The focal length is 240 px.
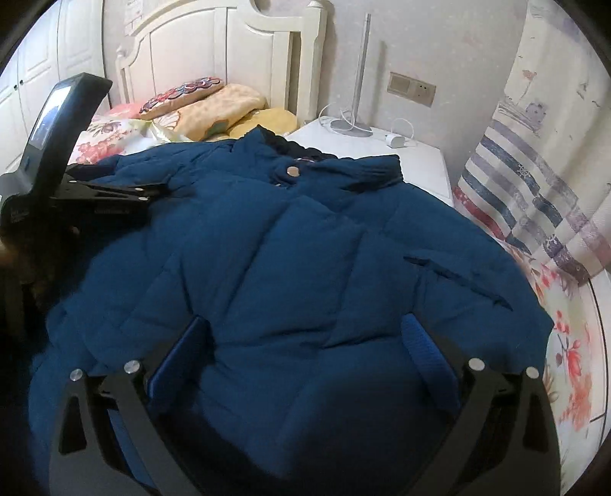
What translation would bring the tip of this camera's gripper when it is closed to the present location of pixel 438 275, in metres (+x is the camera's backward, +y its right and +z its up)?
(-0.011, 0.089, 0.021)

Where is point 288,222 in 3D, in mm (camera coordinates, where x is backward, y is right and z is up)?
(-140, -10, 18)

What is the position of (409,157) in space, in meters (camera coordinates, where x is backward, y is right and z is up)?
(-0.647, 0.327, 0.295)

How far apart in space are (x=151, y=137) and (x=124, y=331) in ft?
1.31

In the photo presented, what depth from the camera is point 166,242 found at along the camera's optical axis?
133 mm

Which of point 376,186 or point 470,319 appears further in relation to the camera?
point 376,186

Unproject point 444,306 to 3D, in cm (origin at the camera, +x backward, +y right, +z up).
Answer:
(-12.5, 8.6, -3.4)

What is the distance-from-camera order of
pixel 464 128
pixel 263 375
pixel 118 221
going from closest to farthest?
pixel 263 375, pixel 118 221, pixel 464 128

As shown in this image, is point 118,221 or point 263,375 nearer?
point 263,375

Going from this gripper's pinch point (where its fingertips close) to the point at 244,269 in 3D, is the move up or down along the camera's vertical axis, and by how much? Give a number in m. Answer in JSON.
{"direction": "up", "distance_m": 0.028}

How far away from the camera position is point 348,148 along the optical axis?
63.8cm

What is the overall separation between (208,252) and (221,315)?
0.125 feet

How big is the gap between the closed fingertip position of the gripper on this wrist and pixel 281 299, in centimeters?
2.7

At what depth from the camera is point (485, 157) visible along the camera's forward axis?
0.46 metres

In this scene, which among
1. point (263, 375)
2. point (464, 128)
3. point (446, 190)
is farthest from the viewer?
point (464, 128)

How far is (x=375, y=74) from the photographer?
657 millimetres

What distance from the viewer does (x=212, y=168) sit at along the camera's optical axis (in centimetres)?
21.7

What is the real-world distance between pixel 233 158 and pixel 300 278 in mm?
178

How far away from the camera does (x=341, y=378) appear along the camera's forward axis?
0.09 metres

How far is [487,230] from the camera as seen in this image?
1.694ft

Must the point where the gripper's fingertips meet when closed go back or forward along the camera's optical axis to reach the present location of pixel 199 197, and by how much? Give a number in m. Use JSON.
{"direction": "forward", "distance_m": 0.040}

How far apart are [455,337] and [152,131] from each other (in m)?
0.52

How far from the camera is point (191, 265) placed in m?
0.12

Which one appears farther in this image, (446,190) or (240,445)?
(446,190)

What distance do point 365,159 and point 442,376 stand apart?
19.5cm

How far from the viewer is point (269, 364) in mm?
94

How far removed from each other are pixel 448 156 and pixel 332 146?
1.625ft
